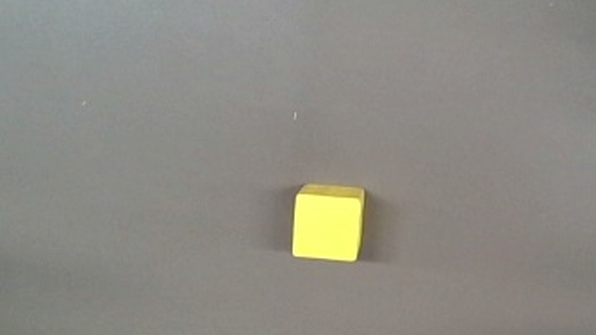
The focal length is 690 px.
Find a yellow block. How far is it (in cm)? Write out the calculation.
Position in the image: (329, 209)
Opposite edges: (325, 260), (330, 185)
Span in pixels = √((330 − 325)² + (260 − 185)²) = 75 px
Physical span ≈ 5.8 cm
Depth = focal length × physical span ÷ span in pixels = 690 × 5.8 ÷ 75 = 53.4 cm
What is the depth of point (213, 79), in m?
0.553
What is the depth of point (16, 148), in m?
0.569
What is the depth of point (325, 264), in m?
0.580
